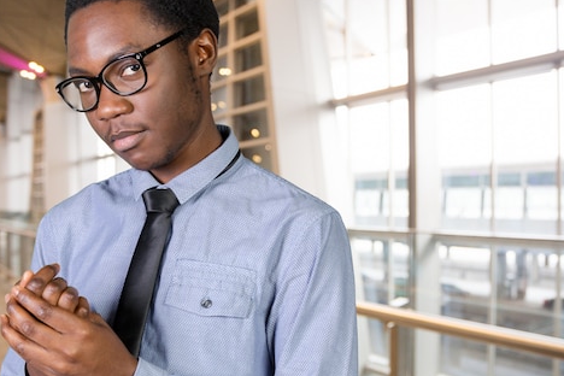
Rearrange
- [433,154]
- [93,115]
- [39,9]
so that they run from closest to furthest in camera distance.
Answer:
[93,115] < [39,9] < [433,154]

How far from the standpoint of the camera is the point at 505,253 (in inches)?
248

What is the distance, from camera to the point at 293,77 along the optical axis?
21.2ft

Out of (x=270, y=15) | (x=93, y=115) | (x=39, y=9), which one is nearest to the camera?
(x=93, y=115)

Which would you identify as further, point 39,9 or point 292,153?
point 292,153

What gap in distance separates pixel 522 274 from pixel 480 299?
979 millimetres

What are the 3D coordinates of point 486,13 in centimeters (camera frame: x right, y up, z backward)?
(281, 239, -654)

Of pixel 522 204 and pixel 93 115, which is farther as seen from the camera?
pixel 522 204

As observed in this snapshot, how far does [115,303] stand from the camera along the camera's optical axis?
31.4 inches

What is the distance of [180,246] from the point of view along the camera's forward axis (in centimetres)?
79

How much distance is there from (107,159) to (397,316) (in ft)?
4.14

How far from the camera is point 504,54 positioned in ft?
19.8

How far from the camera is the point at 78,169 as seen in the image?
2285 millimetres

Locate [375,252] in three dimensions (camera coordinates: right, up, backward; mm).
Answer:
(1501, -1036, -7547)

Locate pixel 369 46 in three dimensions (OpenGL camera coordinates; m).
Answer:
(1.41, 2.28, -7.72)

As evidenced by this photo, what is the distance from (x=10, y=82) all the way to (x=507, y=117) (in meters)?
6.03

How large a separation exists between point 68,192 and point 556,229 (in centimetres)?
605

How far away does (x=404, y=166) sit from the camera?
7.04 metres

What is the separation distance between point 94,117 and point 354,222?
289 inches

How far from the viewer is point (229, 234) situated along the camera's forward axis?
2.55 feet

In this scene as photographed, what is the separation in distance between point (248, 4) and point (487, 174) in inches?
161

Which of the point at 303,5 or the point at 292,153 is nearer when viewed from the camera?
the point at 292,153

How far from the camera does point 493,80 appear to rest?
19.6ft
